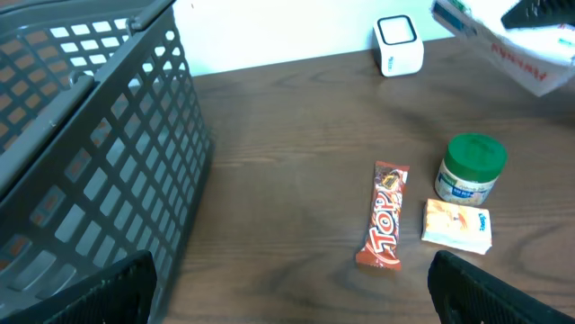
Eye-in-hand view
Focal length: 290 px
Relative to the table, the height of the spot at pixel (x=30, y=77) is 20.2 centimetres.
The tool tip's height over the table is 28.3 centimetres.
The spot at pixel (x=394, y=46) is 6.4 centimetres above the table.
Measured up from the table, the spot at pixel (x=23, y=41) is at 24.3 centimetres.
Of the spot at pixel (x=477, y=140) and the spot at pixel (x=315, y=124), the spot at pixel (x=477, y=140) is higher.
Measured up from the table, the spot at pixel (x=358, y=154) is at 0.0 centimetres.
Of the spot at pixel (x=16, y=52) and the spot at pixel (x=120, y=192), the spot at pixel (x=120, y=192) is lower.
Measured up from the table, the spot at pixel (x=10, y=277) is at 23.1 centimetres.
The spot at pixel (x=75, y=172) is 23.8 centimetres above the table.
